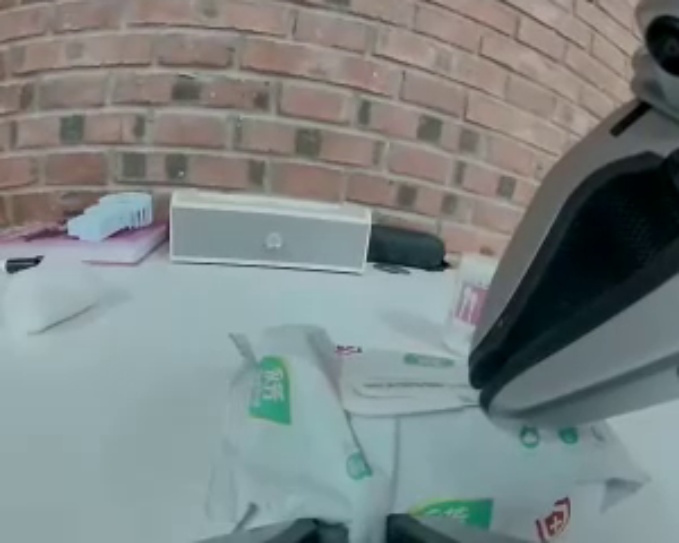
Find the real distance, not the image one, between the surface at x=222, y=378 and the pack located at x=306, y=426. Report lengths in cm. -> 10.0 cm.
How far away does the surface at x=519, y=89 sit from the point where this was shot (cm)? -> 57.6 cm.
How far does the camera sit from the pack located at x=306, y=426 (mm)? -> 107 mm.
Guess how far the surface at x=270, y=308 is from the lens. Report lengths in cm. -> 30.1 cm.
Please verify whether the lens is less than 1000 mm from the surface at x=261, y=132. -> Yep.
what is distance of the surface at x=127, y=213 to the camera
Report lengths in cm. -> 40.5 cm.
